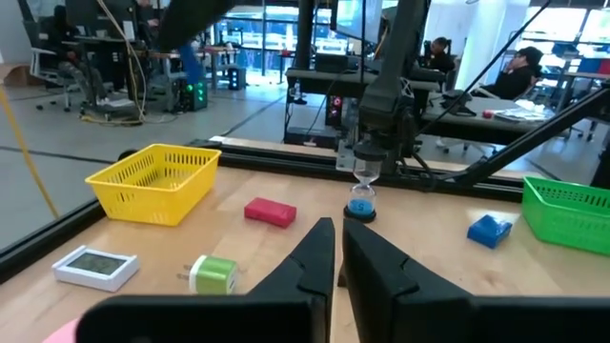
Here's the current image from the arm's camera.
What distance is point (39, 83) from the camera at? About 459.0 cm.
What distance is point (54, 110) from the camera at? About 391.6 cm.
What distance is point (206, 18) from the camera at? About 26.0 cm.
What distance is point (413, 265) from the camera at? About 7.1 cm.
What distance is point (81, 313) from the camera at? About 25.3 cm.
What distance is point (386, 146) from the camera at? About 53.9 cm.
